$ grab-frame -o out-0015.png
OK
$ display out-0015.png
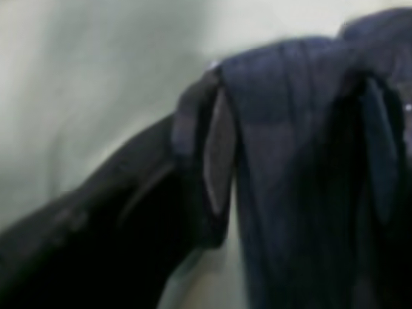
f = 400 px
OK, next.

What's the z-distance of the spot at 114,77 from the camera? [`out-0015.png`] ~12.9 cm
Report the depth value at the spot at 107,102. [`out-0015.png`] ~12.9 cm
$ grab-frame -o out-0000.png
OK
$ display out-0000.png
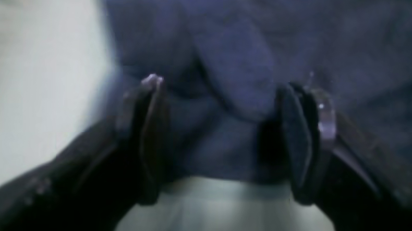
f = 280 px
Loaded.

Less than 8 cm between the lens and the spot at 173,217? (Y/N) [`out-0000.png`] N
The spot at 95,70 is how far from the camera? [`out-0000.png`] ~17.8 cm
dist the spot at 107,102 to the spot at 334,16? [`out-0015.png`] ~7.3 cm
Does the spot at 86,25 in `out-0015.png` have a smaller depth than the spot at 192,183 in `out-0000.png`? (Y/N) Y
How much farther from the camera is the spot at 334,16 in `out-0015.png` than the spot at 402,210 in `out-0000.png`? 6.2 cm
